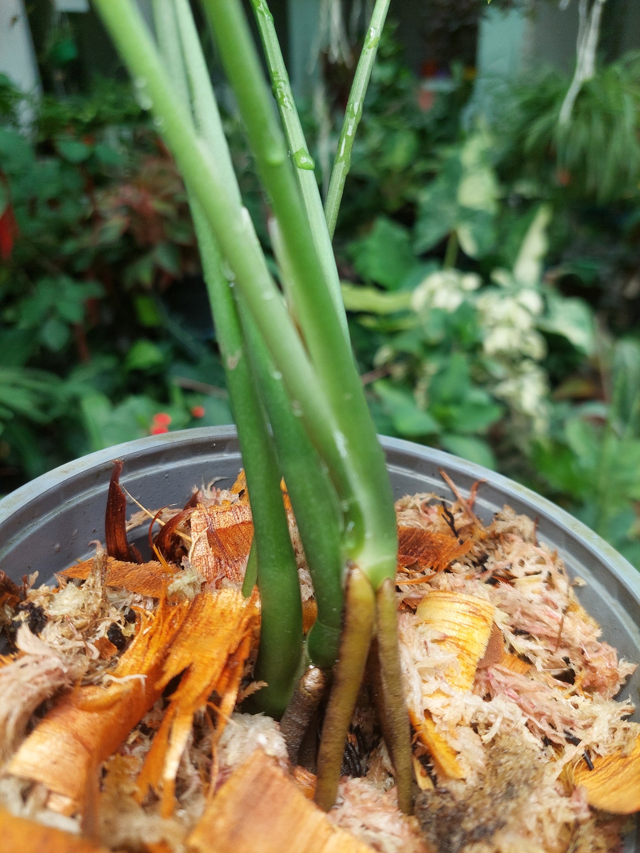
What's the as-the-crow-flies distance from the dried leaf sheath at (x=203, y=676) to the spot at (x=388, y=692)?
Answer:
About 0.04 meters
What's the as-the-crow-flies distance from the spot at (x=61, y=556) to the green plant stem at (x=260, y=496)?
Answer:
About 0.08 meters
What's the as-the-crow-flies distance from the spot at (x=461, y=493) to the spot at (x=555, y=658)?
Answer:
About 0.06 meters
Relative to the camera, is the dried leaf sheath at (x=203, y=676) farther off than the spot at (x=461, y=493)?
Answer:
No
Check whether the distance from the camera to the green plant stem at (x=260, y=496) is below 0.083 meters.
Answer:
No
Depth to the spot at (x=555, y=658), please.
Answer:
About 0.20 meters
